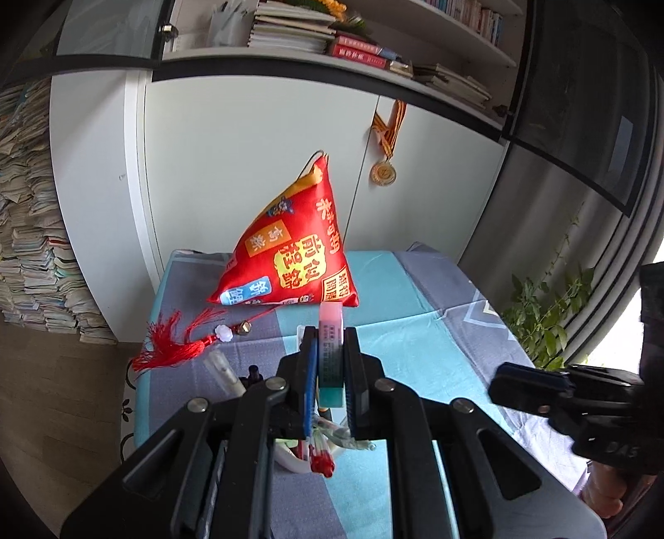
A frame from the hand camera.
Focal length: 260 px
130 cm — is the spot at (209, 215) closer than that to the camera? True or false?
true
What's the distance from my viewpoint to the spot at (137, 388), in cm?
~19.9 cm
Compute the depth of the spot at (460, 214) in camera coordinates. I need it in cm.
~81.0 cm
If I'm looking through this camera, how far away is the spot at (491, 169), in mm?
~714 mm
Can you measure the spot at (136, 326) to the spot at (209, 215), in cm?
~45.1 cm
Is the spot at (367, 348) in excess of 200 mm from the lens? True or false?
true
